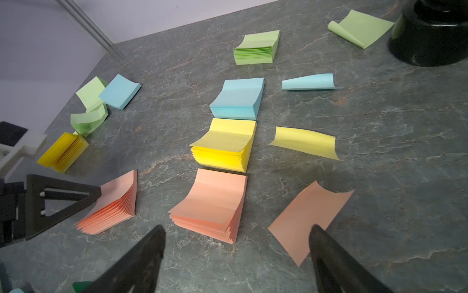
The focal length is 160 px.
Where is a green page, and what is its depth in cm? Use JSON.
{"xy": [88, 93], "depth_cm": 45.4}
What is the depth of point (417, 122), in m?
0.190
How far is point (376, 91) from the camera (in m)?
0.222
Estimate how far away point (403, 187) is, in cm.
16.8
